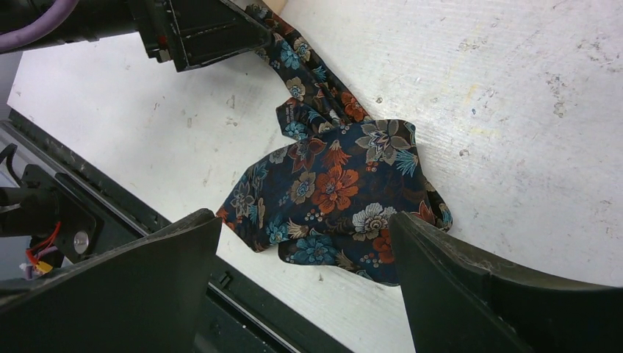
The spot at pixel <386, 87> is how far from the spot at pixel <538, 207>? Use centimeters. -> 13.8 cm
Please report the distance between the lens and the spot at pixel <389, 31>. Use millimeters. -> 266 mm
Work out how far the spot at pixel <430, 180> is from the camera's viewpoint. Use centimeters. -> 24.1 cm
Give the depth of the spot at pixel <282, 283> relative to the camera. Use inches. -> 11.2 in
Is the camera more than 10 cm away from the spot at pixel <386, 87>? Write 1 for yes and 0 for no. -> 1
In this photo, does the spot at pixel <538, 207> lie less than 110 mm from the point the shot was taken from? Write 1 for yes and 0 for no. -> 0
